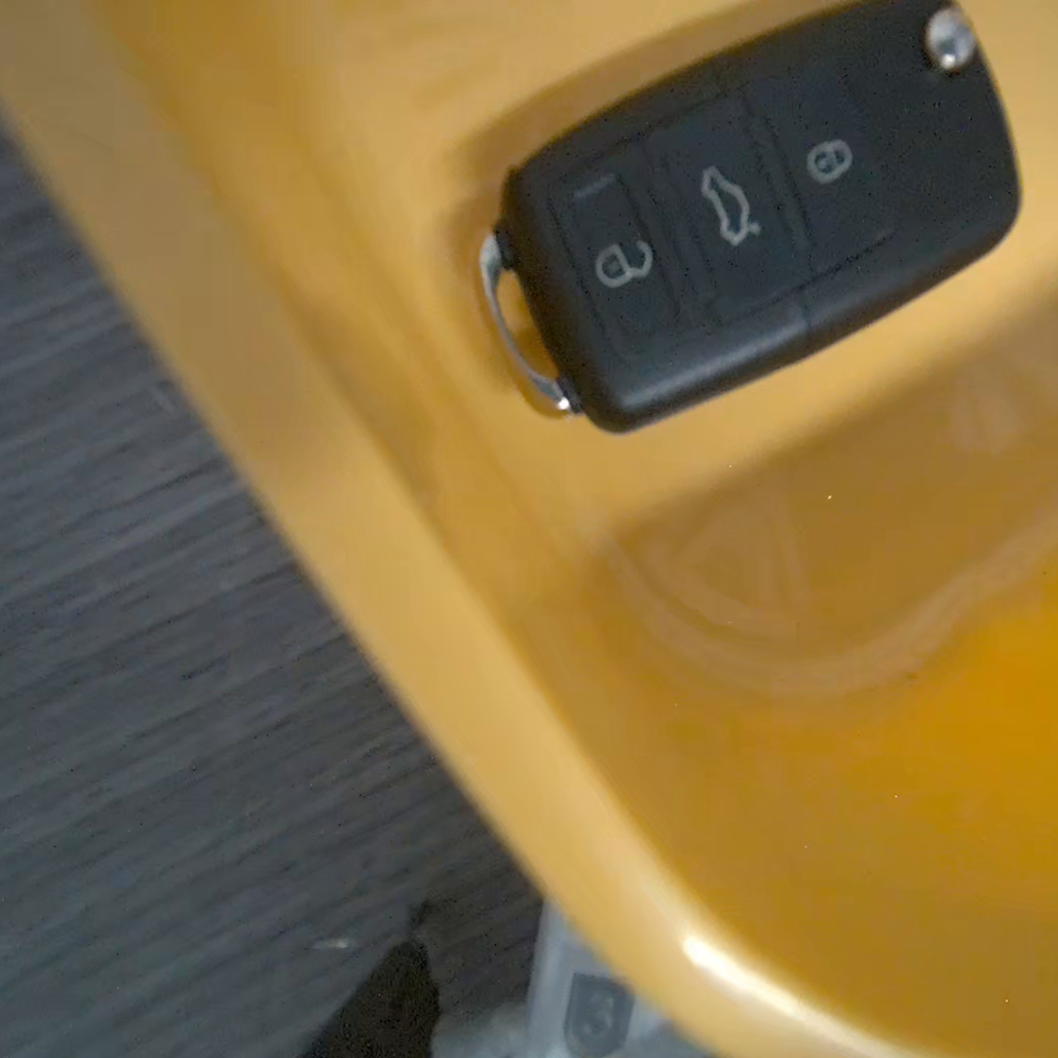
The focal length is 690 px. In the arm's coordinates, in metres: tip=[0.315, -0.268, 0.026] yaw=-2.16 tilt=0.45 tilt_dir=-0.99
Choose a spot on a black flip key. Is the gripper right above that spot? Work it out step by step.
Black flip key: at (757, 216)
Going straight down, the gripper lands at: (611, 946)
Offset right in the image ≈ 0.014 m
Offset up in the image ≈ 0.092 m
Image right, in the arm's axes = (cos(yaw), sin(yaw)) = (cos(-2.16), sin(-2.16)) = (-0.556, -0.831)
Image up, in the arm's axes = (-sin(yaw), cos(yaw)) = (0.831, -0.556)
Move = offset right × image right + offset up × image up = 0.014 × (-0.556, -0.831) + 0.092 × (0.831, -0.556) = (0.069, -0.063) m
Target = tip + move = (0.315, -0.268) + (0.069, -0.063) = (0.384, -0.331) m
Distance to move = √(0.069² + (-0.063)²) = 0.093 m
Lined up (within 0.02 m)? 0.093 ≥ 0.02, so no
